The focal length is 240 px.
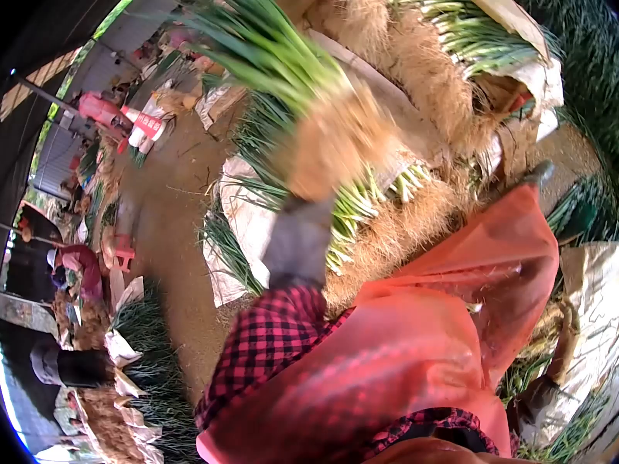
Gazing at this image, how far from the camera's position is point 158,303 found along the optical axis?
1.459 m

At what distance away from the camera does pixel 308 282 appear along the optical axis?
13.57 inches

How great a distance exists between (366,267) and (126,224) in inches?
114.41

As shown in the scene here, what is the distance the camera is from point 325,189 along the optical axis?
12.45 inches

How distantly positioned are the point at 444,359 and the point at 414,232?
333 millimetres

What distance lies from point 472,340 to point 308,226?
1.034 ft

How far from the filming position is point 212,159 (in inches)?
61.14

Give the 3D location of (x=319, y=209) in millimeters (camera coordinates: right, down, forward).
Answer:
(13, -30, 323)

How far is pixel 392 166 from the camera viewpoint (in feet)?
1.670

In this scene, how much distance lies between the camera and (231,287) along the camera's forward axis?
1152 millimetres

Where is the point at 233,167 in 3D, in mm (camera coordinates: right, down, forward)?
(-308, -258, 901)

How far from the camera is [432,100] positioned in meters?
0.433

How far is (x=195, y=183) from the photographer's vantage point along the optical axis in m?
1.596

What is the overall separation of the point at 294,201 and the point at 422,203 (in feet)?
1.018

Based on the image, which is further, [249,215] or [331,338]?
[249,215]

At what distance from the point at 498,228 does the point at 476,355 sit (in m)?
0.307

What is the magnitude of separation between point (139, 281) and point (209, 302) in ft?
2.876

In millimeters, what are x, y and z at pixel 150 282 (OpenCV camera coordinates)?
(-1273, 391, 1545)

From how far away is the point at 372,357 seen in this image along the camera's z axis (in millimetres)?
208
